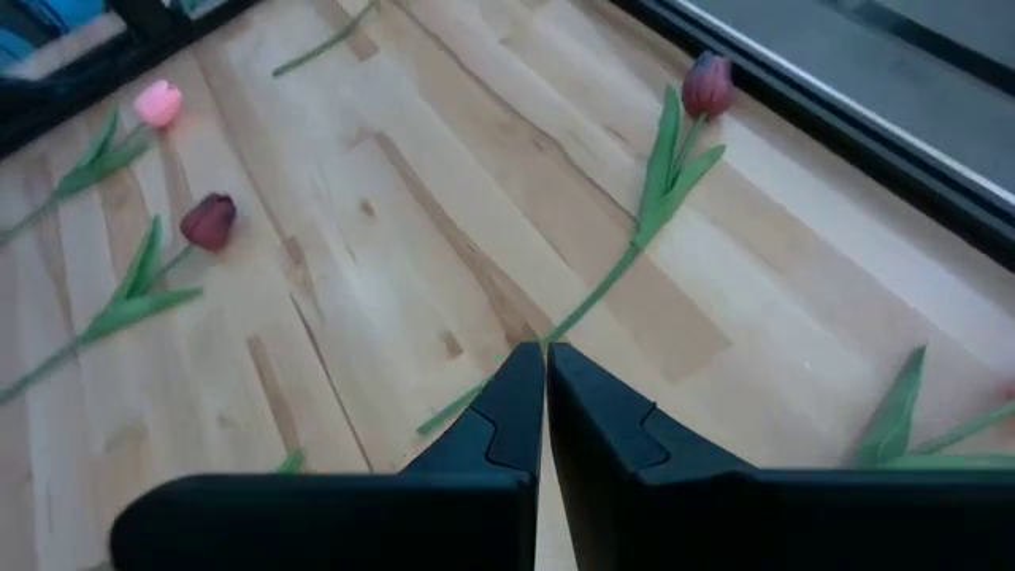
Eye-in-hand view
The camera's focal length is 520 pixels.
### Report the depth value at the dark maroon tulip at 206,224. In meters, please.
0.409 m

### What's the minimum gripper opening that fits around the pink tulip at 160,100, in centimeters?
4.7 cm

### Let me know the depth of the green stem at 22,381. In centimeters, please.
41.2 cm

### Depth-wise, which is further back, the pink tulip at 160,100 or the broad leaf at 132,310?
the pink tulip

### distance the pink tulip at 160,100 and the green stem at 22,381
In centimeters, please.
28.1 cm

